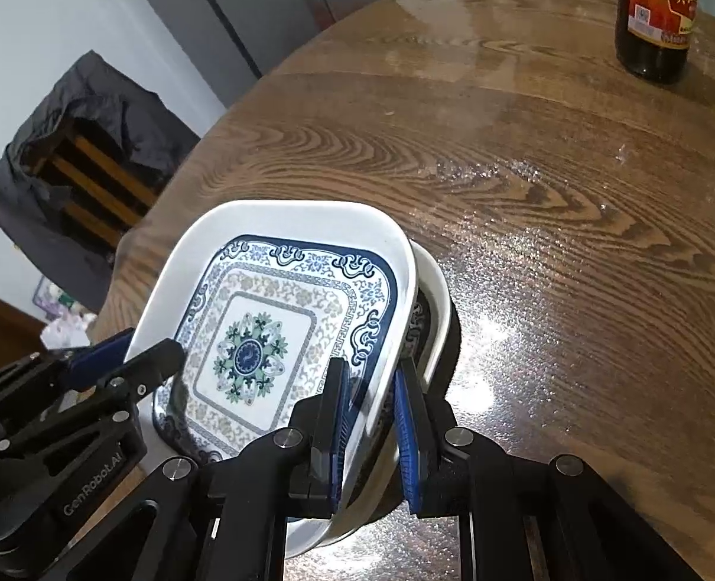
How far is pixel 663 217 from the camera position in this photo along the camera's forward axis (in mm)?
140

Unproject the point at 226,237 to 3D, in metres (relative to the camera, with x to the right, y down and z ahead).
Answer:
(-0.074, -0.029, 0.194)

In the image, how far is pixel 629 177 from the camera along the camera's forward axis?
156 millimetres

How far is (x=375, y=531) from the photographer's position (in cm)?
13.2

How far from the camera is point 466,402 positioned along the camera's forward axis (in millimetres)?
145

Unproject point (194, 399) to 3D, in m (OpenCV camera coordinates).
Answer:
(-0.083, 0.056, 0.168)

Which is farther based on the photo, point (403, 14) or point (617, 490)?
point (403, 14)

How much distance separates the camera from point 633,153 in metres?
0.160

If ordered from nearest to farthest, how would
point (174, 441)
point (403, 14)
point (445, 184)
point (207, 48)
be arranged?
point (174, 441) → point (445, 184) → point (403, 14) → point (207, 48)

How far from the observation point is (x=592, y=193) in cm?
16.1

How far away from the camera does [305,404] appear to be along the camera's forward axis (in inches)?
3.94

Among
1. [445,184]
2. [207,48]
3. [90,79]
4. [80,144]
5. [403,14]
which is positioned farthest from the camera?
[207,48]

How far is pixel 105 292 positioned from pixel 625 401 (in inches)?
34.68

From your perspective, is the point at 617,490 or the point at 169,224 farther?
the point at 169,224

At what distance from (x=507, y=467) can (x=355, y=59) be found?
1.091ft

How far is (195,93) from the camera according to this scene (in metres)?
1.450

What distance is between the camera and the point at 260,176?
0.823 feet

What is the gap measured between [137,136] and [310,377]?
783mm

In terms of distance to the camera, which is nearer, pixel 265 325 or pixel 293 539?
pixel 293 539

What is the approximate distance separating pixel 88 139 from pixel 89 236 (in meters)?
0.217

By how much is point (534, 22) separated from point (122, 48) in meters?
1.616

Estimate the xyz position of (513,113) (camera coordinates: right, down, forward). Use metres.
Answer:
(0.101, -0.114, 0.200)

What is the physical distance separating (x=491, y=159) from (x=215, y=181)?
0.209 metres
